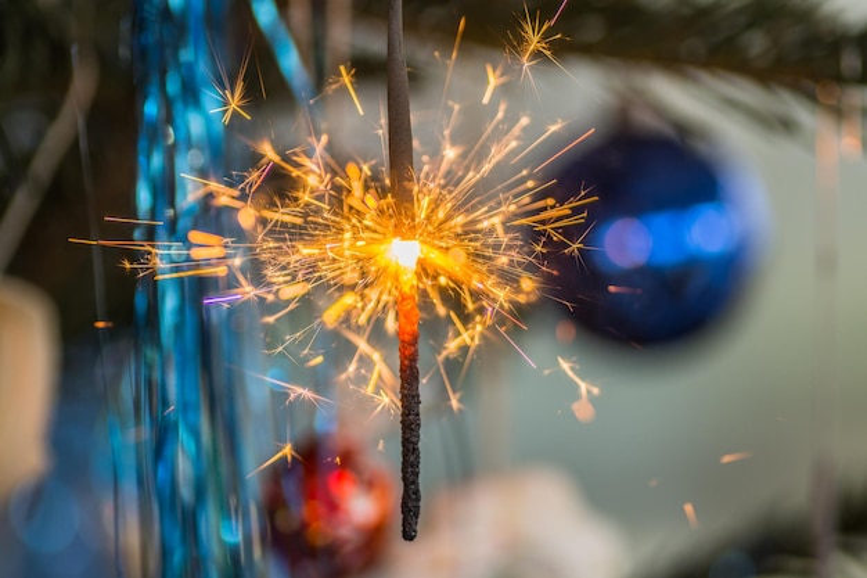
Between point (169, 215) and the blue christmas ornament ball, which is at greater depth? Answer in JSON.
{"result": "blue christmas ornament ball"}
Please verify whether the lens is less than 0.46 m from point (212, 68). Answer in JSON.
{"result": true}
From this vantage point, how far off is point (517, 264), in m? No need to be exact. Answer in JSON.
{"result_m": 0.23}
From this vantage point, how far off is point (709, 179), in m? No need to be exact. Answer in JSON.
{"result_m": 0.33}
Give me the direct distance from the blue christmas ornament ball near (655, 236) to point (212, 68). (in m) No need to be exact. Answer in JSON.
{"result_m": 0.13}
